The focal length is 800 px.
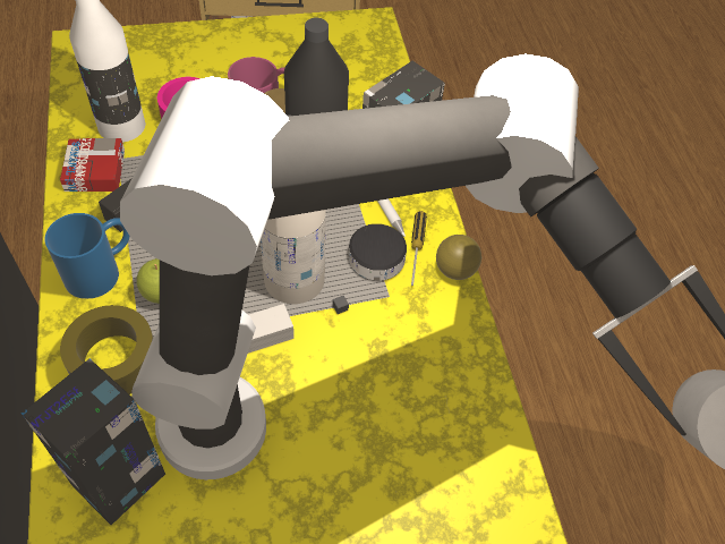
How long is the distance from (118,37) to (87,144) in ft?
0.61

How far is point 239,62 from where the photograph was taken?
1.28m

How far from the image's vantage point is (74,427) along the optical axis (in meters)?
0.80

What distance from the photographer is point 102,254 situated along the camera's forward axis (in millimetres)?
1085

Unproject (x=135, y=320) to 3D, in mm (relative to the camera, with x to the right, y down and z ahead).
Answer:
(-299, 63, 1061)

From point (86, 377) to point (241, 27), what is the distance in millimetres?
864

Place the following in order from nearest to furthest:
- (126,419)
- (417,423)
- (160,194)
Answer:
(160,194)
(126,419)
(417,423)

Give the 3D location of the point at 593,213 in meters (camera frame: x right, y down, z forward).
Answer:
(0.211, -0.053, 0.727)

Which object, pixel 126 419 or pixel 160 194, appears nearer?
pixel 160 194

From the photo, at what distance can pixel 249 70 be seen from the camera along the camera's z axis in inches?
51.17

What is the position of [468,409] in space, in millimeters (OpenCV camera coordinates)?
(141, 183, 1062)

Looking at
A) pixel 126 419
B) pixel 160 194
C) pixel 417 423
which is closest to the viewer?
pixel 160 194

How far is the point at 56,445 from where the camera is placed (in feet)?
2.59

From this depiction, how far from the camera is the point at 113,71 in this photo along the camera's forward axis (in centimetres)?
119.4

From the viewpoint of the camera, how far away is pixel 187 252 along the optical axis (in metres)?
0.61

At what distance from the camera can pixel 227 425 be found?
95.2 centimetres

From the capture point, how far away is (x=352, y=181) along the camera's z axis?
0.64m

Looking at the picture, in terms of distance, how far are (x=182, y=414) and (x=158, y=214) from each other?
0.35m

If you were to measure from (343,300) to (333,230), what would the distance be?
0.14m

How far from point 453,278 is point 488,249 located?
4.206ft

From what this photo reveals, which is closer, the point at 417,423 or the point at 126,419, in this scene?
the point at 126,419

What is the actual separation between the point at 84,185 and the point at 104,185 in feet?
0.10
